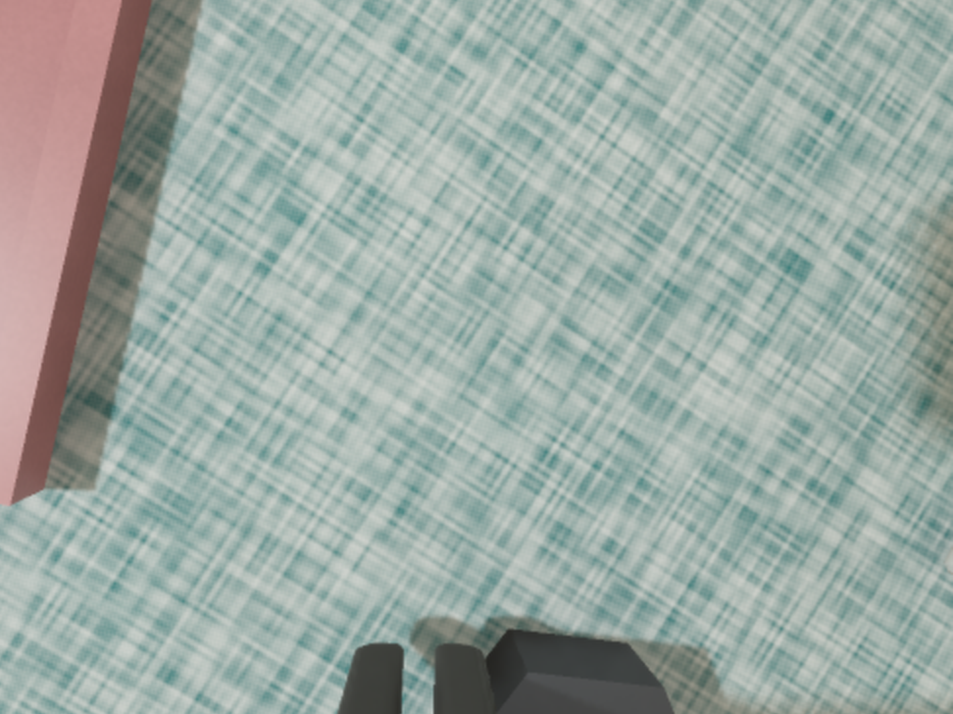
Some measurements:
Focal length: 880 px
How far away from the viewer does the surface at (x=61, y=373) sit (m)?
0.12 metres or so.

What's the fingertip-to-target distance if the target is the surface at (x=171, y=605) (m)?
Looks like 0.04 metres.

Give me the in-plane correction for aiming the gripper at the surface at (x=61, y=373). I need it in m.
0.05 metres to the left and 0.03 metres up to line up with the surface at (x=61, y=373).

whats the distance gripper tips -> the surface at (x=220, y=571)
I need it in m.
Approximately 0.03 metres.

